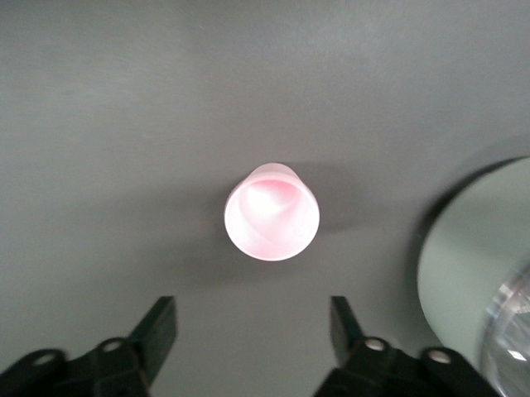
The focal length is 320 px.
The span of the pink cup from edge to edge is 7.2 cm.
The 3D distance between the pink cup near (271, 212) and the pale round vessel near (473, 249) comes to 18.0 cm.
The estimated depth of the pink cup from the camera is 32.0 cm.
